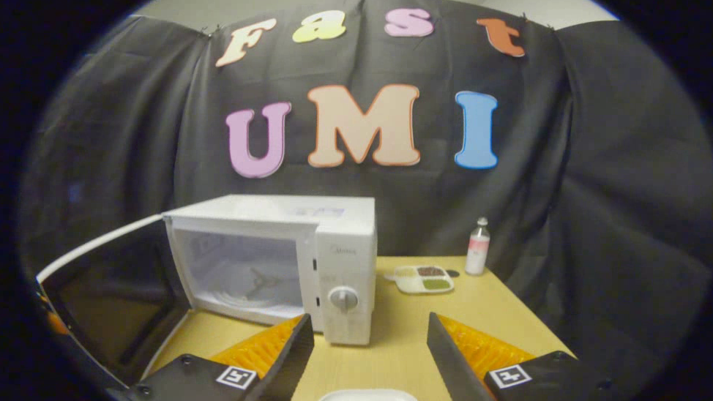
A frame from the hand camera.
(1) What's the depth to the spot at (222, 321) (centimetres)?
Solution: 38.8 cm
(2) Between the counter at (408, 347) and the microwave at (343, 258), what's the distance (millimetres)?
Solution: 249 mm
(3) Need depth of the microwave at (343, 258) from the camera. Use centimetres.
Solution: 32.3 cm
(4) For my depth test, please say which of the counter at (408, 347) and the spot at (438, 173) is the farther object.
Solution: The spot at (438, 173)
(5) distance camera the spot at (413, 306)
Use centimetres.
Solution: 49.9 cm
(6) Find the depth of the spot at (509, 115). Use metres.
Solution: 0.695 m
